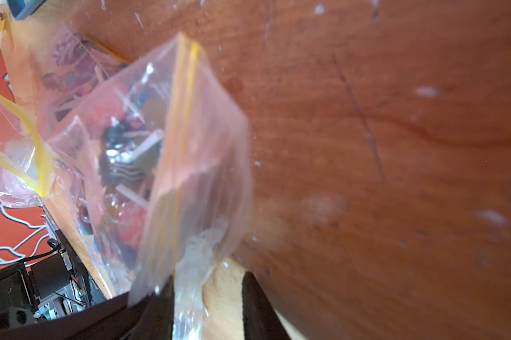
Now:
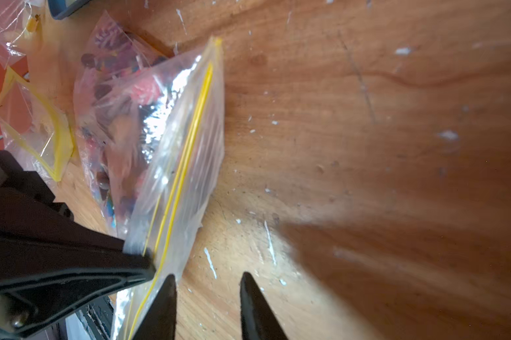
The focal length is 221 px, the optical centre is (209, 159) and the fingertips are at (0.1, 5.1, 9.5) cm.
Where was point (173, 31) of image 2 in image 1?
[135, 40]
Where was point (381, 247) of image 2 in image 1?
[393, 333]
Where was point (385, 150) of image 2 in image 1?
[399, 221]
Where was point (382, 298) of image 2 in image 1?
out of view
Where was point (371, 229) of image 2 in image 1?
[380, 309]
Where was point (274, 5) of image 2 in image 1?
[247, 13]
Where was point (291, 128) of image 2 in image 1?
[278, 173]
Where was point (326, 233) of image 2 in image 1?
[325, 301]
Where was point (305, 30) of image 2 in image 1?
[289, 50]
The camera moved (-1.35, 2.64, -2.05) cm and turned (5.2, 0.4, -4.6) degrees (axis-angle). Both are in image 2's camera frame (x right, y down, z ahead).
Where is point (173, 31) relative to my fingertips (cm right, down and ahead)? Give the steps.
Same point in image 1: (135, 40)
Lens distortion: small
Corrected for the turn = (135, 40) rotated by (-5.2, -0.4, 4.6) degrees = (145, 59)
Shift in x = 145 - 173 = -28 px
Pixels from centre = 145 - 209 = -64 px
Depth = (focal length · move right - pixels from centre · move ahead) / shift = (221 · (-1.35) - (-64) · (-2.05)) / (-28) = (-298.35 - 131.2) / (-28) = -429.55 / (-28) = 15.3 cm
Right of the camera ≈ -2.5 cm
Down from the camera ≈ -8.2 cm
From the fingertips = (right, down, depth) - fingertips = (-2.5, -8.2, 15.3) - (0.1, 5.1, 9.5) = (-2.6, -13.3, 5.8) cm
Is that point where the fingertips would close? no
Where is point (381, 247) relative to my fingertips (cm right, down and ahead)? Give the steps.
Same point in image 1: (393, 333)
Lens distortion: small
Corrected for the turn = (393, 333) rotated by (-5.2, -0.4, 4.6) degrees = (389, 383)
Shift in y = 383 - 247 = 136 px
Pixels from centre = 383 - 159 = 224 px
Depth = (focal length · move down - pixels from centre · move ahead) / shift = (221 · 2.64 - 224 · (-2.05)) / 136 = (583.44 - (-459.2)) / 136 = 1042.64 / 136 = 7.7 cm
Right of the camera ≈ 6.0 cm
Down from the camera ≈ 2.9 cm
From the fingertips = (right, down, depth) - fingertips = (6.0, 2.9, 7.7) - (0.1, 5.1, 9.5) = (5.9, -2.2, -1.8) cm
Is that point where the fingertips would close? no
